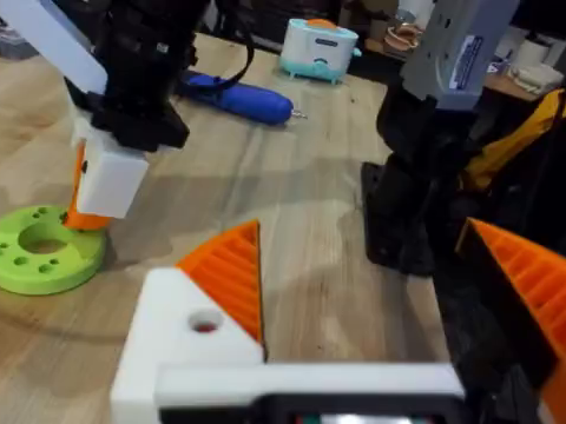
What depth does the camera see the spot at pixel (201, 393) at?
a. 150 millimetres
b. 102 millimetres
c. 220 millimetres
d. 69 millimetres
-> b. 102 millimetres
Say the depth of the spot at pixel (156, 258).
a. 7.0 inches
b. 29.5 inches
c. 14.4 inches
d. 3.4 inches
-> c. 14.4 inches
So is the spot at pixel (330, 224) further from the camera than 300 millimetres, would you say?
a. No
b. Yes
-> b. Yes
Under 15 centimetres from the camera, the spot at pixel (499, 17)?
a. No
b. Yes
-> a. No
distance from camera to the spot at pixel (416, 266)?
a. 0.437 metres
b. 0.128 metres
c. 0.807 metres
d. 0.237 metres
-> a. 0.437 metres
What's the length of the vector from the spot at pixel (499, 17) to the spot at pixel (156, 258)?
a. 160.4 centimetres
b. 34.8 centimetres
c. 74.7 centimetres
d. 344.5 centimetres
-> b. 34.8 centimetres
